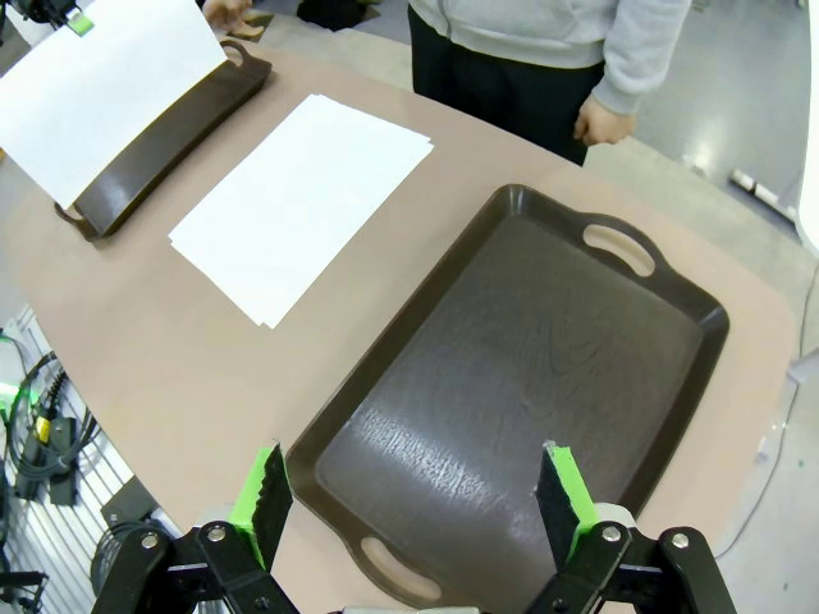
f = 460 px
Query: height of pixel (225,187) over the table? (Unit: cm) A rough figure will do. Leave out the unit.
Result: 0
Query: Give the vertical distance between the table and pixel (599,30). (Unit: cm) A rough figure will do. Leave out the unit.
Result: 9
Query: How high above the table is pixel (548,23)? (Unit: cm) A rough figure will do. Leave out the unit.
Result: 10
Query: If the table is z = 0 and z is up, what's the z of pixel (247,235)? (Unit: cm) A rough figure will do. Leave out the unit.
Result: 0
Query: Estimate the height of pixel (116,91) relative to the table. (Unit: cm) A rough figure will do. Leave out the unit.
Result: 18
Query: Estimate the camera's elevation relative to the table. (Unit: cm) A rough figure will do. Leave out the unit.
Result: 43
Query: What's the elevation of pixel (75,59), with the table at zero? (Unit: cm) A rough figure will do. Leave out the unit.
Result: 24
